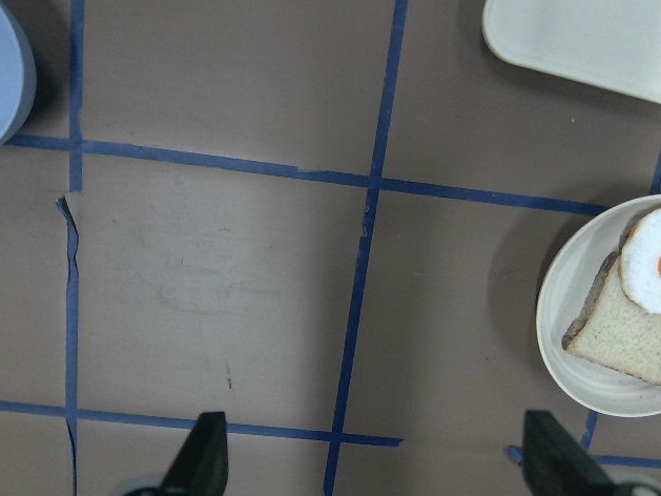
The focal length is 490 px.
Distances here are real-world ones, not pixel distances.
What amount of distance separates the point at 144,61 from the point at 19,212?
0.160 m

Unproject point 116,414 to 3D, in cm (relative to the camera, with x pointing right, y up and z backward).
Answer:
(-19.3, -15.0, -43.9)

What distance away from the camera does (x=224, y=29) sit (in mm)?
373

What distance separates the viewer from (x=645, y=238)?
0.396 m

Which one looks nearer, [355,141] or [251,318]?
[355,141]

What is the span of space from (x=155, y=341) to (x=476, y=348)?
285mm

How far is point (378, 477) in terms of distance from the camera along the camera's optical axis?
0.465 m

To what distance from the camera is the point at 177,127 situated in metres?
0.387

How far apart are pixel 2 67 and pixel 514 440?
0.536 meters

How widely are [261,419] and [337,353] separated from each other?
0.311 ft

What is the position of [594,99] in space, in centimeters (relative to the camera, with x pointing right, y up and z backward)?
(21.5, 12.1, -39.6)

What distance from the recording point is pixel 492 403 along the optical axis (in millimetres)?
453

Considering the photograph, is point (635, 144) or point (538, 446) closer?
point (538, 446)

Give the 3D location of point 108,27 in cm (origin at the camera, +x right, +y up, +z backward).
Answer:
(-16.8, 16.7, -36.9)

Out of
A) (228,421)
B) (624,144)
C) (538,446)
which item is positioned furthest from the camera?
(228,421)

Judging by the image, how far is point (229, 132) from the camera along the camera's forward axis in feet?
1.279

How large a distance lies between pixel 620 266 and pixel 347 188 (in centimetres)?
23.7

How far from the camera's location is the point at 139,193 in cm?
39.7

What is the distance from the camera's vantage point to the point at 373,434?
1.492ft

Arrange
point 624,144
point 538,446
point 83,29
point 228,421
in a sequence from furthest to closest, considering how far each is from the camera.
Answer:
point 228,421, point 624,144, point 83,29, point 538,446

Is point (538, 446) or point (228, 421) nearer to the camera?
point (538, 446)

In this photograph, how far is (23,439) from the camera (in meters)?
0.441

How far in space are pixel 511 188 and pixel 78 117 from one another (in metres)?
0.354
